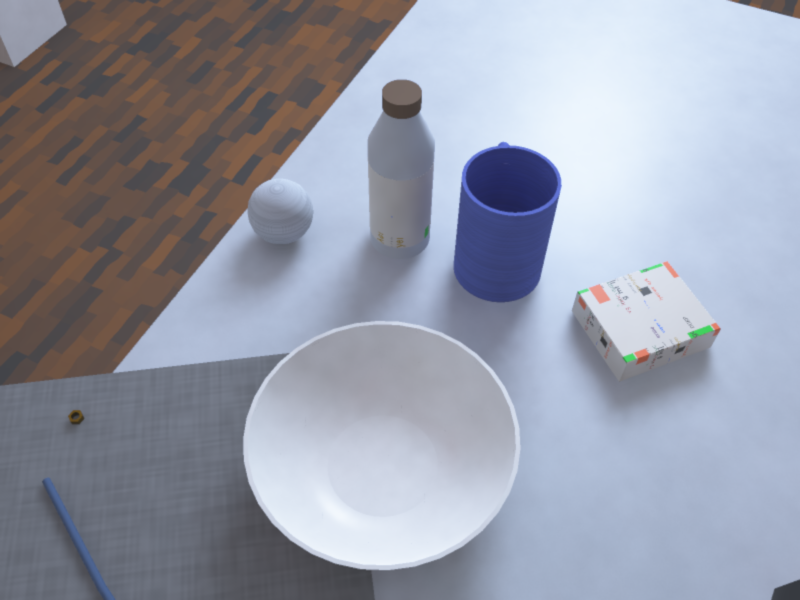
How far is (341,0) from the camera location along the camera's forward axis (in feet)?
8.487

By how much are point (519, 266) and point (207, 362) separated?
260 mm

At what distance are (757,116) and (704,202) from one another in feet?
0.483

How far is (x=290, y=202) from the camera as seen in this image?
68.8 centimetres

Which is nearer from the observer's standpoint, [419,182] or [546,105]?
[419,182]

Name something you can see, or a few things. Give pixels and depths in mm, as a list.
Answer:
- bowl (381, 445): 603 mm
- ball (280, 211): 685 mm

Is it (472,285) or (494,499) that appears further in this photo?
(472,285)

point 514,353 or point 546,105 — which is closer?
point 514,353

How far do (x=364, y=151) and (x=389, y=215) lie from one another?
0.148 m

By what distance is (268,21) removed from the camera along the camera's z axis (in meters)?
2.516

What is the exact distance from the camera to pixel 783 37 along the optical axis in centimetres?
92.1

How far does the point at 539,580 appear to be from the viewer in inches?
21.62

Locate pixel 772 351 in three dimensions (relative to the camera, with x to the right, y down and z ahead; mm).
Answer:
(301, 42, 663)

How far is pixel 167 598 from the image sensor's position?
1.766 feet

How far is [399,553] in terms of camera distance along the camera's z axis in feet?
1.744

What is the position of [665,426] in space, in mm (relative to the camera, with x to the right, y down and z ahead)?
(201, 96, 621)

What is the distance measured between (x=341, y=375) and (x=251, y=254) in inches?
6.51

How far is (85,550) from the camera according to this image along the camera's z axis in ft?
1.811
